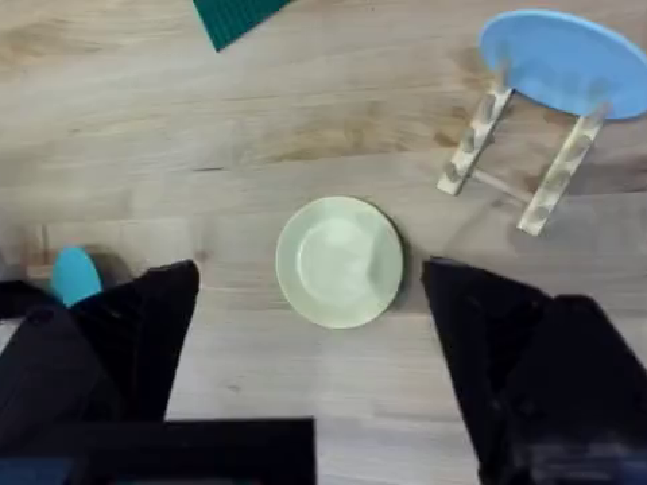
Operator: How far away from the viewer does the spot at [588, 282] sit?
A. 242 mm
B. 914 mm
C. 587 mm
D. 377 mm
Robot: D. 377 mm
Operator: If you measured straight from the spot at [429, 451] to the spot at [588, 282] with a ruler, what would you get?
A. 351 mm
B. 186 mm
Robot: B. 186 mm
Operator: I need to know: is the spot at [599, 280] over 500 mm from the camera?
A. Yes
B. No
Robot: B. No
